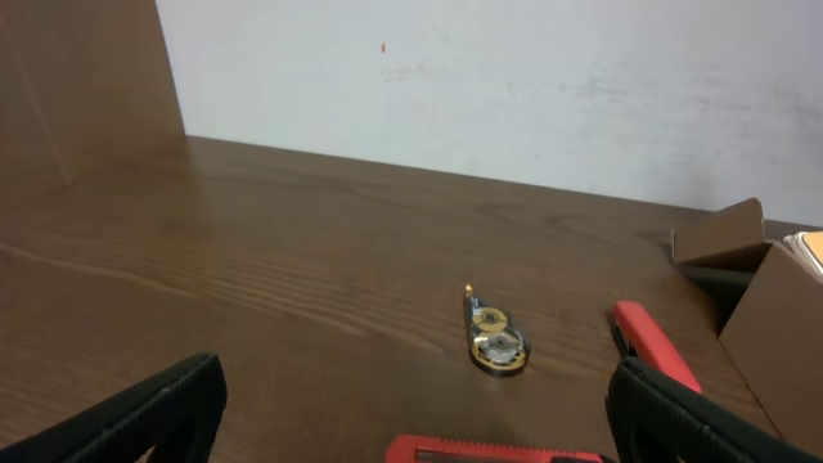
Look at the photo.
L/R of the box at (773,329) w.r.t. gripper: Right.
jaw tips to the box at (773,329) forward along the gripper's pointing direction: 16.4 cm.
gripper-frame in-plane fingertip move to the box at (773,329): Right: 25.7 cm; down: 12.0 cm.
